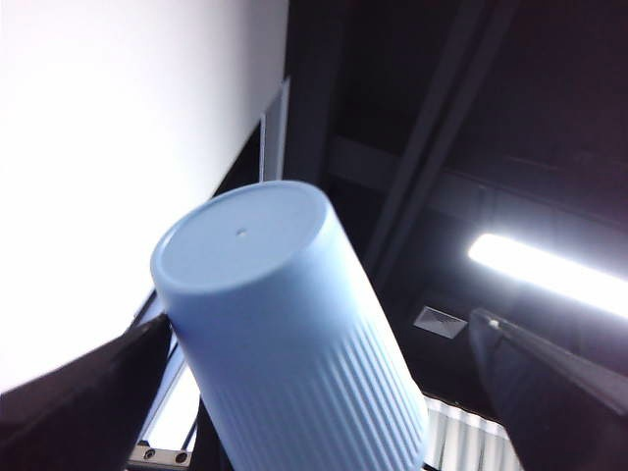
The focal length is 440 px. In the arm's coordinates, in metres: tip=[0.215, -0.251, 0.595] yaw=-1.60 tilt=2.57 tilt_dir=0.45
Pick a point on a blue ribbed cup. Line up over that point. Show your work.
Blue ribbed cup: at (308, 388)
Spot straight below the gripper: (277, 459)
Offset right in the image ≈ 0.004 m
Offset up in the image ≈ -0.017 m (as if seen from straight overhead; perspective puts the point's pixel above the landing spot)
Image right, in the arm's axes = (cos(yaw), sin(yaw)) = (cos(-1.60), sin(-1.60)) = (-0.029, -1.000)
Image up, in the arm's axes = (-sin(yaw), cos(yaw)) = (1.000, -0.029)
Move = offset right * image right + offset up * image up = 0.004 * (-0.029, -1.000) + (-0.017) * (1.000, -0.029) = (-0.017, -0.004) m
New position = tip + move = (0.215, -0.251) + (-0.017, -0.004) = (0.198, -0.255) m
Length of the move = sqrt((-0.017)^2 + (-0.004)^2) = 0.017 m
Lined up before the move (within 0.02 m)? 0.017 < 0.02, so yes
